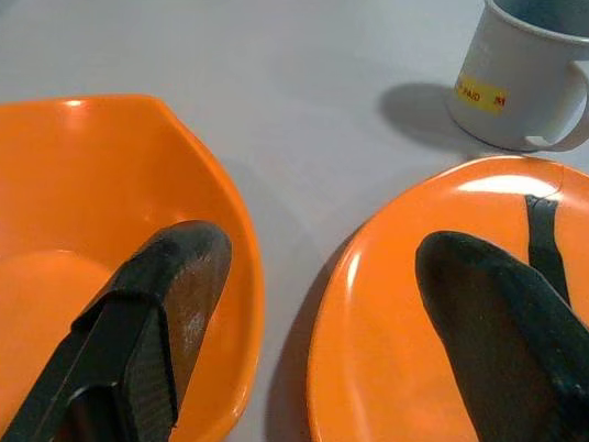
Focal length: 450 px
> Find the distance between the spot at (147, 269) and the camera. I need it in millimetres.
73
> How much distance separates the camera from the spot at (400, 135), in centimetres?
29.6
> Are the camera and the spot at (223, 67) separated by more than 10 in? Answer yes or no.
yes
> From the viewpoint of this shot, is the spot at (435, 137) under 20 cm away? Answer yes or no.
no
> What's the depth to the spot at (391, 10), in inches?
17.1
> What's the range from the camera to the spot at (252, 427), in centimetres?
16.6
